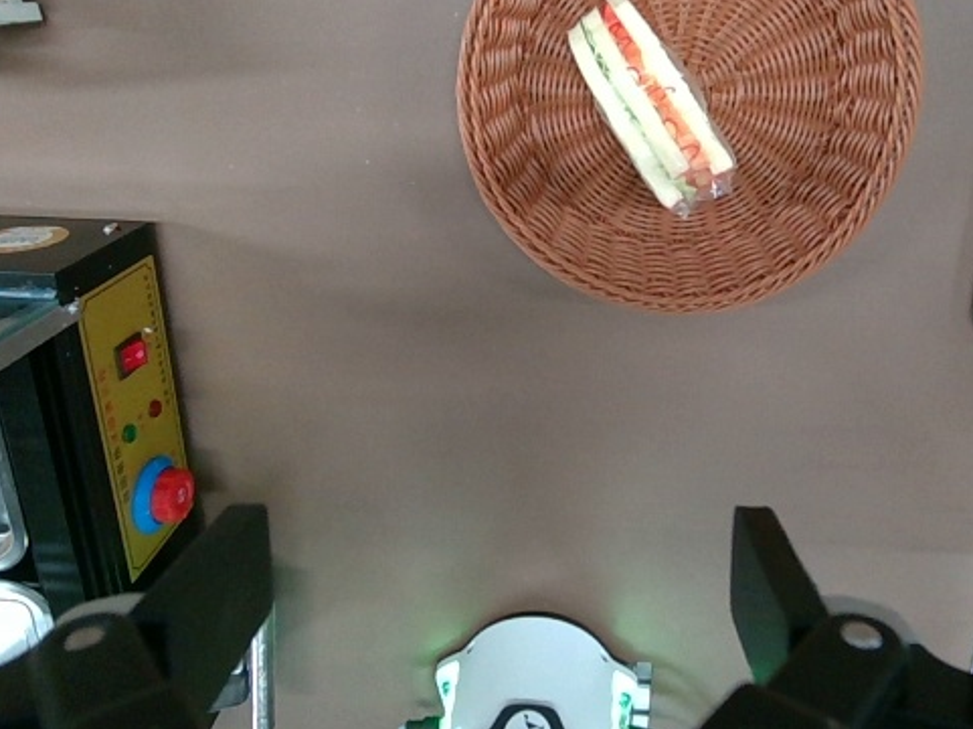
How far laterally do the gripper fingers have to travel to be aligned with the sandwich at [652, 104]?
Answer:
Right by 6.5 cm
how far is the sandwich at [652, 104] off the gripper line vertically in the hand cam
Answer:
Up by 9.6 cm
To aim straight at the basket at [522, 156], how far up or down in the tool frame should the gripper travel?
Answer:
Up by 6.3 cm
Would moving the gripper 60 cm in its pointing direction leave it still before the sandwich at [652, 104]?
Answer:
No
